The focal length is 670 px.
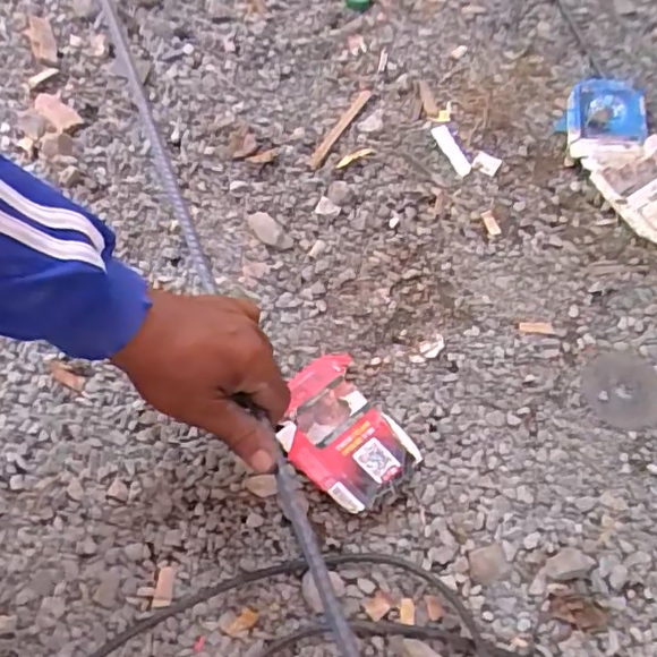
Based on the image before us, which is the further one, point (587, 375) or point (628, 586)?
point (587, 375)

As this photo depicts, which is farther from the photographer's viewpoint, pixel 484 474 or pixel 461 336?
pixel 461 336

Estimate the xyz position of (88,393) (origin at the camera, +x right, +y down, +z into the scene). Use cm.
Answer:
(-18.1, 4.9, 50.3)

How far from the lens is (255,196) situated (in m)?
0.603

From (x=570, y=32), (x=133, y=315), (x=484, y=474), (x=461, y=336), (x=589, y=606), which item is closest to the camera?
(x=133, y=315)

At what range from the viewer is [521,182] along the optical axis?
637 millimetres

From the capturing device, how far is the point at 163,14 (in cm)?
68.1

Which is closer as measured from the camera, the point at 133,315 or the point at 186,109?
the point at 133,315

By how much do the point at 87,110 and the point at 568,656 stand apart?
60.1cm

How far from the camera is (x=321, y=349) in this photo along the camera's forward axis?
54.0 cm

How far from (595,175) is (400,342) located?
0.267 m

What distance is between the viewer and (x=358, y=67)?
2.244 ft

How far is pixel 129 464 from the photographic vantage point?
0.483 meters

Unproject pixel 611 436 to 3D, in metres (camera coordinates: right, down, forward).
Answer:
(0.220, 0.084, 0.519)

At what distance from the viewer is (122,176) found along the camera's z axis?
0.596 metres

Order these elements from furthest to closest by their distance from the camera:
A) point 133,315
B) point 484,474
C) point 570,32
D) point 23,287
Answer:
point 570,32
point 484,474
point 133,315
point 23,287

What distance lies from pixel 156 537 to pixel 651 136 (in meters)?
0.577

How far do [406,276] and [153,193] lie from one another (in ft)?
0.770

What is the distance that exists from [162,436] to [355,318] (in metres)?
0.181

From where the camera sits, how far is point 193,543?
468 mm

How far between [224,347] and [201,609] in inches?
7.29

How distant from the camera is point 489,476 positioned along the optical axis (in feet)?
1.634

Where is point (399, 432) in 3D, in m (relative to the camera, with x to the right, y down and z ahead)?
(0.054, 0.079, 0.510)
